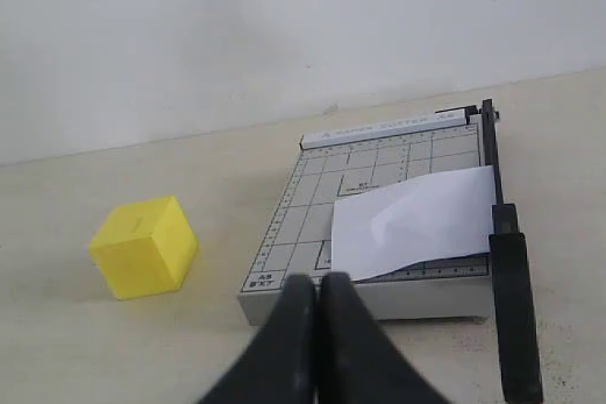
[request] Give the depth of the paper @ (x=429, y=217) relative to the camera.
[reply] 41.5 centimetres.
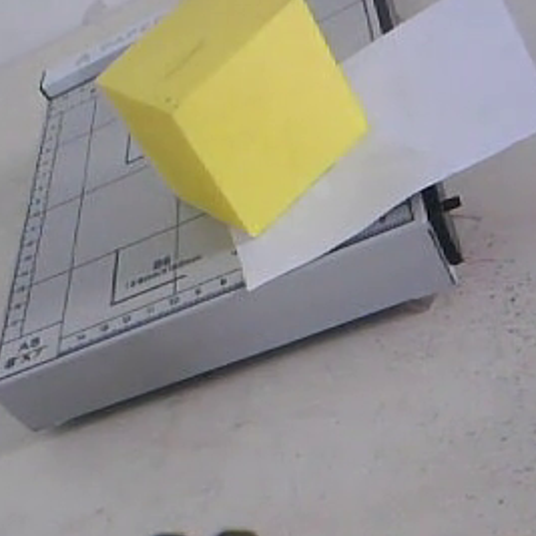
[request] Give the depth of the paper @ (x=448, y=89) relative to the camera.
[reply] 35.2 centimetres.
